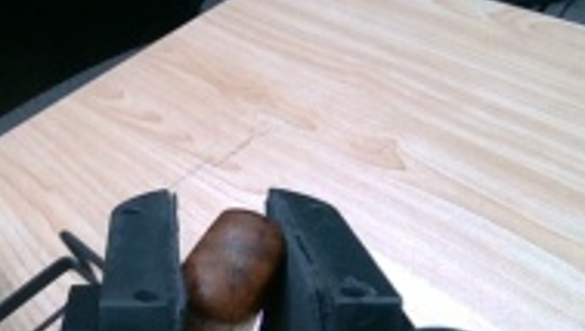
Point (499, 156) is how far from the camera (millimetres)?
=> That's 416 millimetres.
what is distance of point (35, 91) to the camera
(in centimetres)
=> Close to 143.5 centimetres.
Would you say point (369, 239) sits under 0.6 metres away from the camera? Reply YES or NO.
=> YES
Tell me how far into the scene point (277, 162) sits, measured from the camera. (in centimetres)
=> 43.3 centimetres from the camera.
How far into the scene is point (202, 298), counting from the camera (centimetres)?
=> Estimated at 9.0 centimetres.
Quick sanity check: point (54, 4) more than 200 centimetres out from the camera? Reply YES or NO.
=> NO
